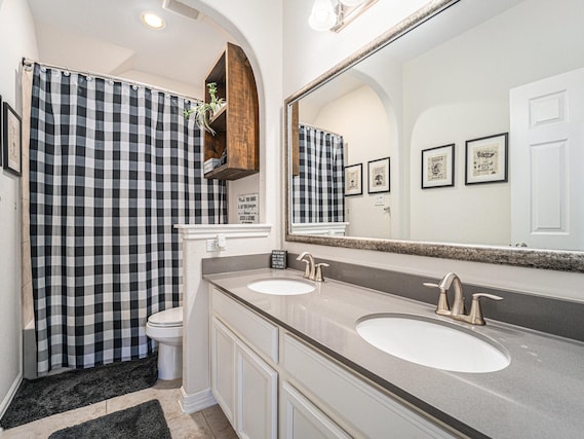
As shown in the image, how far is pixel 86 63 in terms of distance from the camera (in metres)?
2.52

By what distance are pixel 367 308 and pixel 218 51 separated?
8.45ft

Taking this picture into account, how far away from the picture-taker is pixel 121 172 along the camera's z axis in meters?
2.20

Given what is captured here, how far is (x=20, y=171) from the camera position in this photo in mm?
1816

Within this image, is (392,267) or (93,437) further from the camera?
(93,437)

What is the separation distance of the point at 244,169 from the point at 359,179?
0.90m

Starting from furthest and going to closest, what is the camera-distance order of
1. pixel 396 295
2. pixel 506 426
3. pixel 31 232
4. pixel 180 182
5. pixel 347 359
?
pixel 180 182 > pixel 31 232 > pixel 396 295 > pixel 347 359 > pixel 506 426

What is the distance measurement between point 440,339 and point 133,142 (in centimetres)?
244

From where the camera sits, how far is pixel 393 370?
596mm

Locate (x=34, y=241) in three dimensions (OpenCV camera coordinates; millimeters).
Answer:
(-1781, 149, 1928)

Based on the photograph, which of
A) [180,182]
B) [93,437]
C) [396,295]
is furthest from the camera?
[180,182]

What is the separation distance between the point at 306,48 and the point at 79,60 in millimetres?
2170

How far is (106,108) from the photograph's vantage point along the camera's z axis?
215 centimetres

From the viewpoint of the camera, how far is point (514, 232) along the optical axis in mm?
829

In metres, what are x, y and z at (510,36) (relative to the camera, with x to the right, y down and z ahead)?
(0.67, -0.56, 0.83)

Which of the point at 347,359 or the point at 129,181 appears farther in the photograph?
the point at 129,181

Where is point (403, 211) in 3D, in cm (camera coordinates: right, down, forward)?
(47, -3, 116)

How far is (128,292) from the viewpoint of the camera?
2.21m

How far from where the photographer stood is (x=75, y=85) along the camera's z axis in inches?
80.7

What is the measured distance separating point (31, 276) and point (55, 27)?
190 cm

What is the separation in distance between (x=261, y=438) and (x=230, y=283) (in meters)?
0.66

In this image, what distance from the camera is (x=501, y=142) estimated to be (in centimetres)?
86

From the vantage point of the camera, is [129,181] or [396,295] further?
[129,181]
